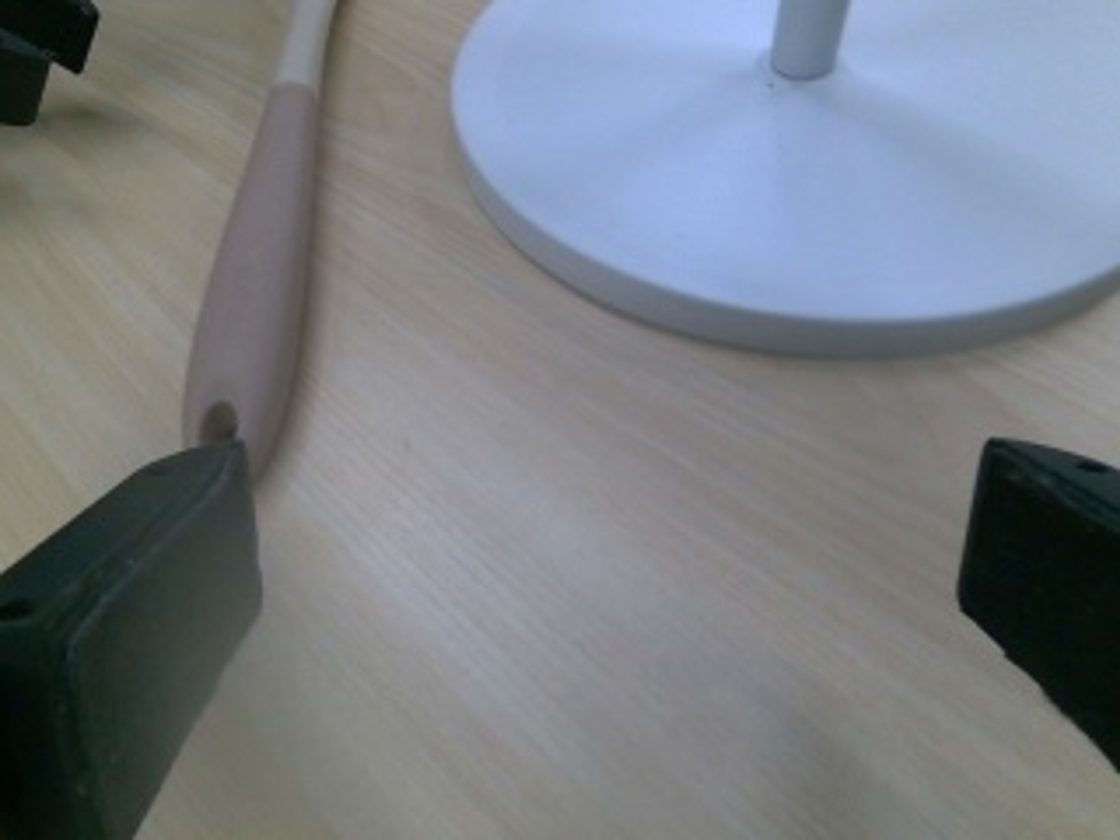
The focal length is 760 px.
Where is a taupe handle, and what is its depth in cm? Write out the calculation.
Location: (246, 334)
Edges: (215, 268), (305, 283)
Size in pixels = √((305 − 215)² + (283 − 268)²) = 91 px
True size ≈ 2.2 cm
Depth = focal length × true size ÷ size in pixels = 760 × 2.2 ÷ 91 = 18.4 cm
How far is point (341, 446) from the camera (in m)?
0.168
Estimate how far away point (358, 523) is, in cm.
15.6
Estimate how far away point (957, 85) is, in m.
0.211
